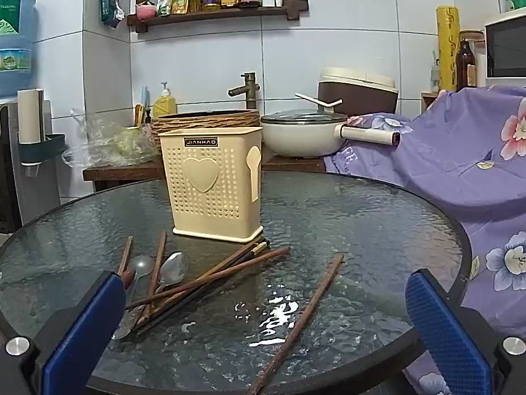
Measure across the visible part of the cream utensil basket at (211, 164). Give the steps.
True span: about 13.9 cm
Opposite edges: (167, 187), (259, 184)
Span in the image = sqrt((259 - 167)^2 + (187 - 184)^2) = 92 px
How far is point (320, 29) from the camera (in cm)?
137.8
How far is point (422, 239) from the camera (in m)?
0.461
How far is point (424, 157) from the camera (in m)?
0.893
